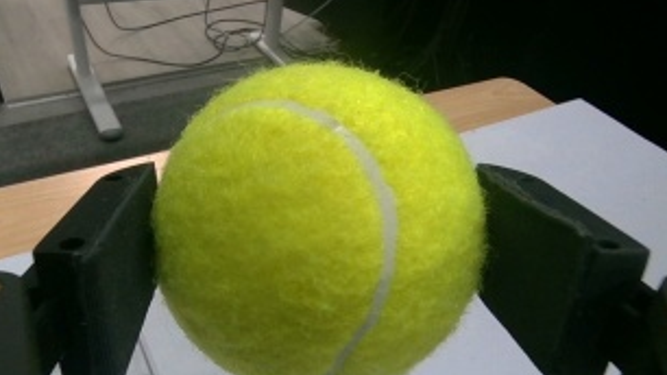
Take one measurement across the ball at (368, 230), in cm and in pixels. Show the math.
True size ≈ 6.7 cm
Opposite edges: (155, 230), (484, 230)
Size in the image = 484 − 155 = 329 px
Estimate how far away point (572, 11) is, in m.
1.256
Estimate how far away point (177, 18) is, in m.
2.228
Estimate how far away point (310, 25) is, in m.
2.316
